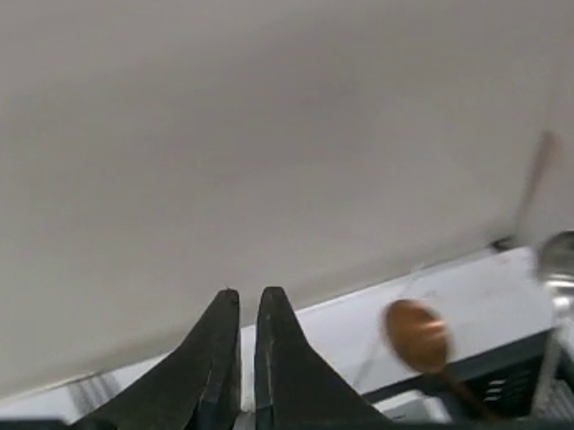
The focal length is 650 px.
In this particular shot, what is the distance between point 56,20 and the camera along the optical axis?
0.355 meters

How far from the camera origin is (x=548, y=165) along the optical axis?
576 millimetres

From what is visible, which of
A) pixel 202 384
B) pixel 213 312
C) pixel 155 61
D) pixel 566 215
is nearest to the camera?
pixel 202 384

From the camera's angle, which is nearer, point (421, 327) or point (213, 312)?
point (213, 312)

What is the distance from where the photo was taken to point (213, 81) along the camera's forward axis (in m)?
0.418

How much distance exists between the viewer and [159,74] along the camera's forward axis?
0.401 m

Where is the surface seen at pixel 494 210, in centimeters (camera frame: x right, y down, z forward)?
(19.8, -0.5, 62.7)

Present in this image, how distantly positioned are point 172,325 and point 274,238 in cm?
13.3

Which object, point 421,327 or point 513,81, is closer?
point 421,327

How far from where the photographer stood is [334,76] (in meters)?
0.446

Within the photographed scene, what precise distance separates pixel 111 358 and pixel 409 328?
12.45 inches

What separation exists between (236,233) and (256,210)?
28 mm

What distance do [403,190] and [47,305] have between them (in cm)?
31.0

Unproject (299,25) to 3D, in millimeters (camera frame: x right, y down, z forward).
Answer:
(8, -118, 408)

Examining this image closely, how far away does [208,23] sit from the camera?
1.271 ft

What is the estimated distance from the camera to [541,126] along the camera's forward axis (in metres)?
0.556

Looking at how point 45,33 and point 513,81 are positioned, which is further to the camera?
point 513,81

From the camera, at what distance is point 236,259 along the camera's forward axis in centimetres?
55.7

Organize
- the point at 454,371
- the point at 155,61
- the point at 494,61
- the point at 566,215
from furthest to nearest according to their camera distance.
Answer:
the point at 566,215 → the point at 494,61 → the point at 454,371 → the point at 155,61

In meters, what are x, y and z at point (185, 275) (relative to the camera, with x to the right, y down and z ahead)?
(-0.086, 0.052, 0.550)

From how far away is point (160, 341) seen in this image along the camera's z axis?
24.02 inches

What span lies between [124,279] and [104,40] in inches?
8.64

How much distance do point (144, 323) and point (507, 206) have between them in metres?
0.359
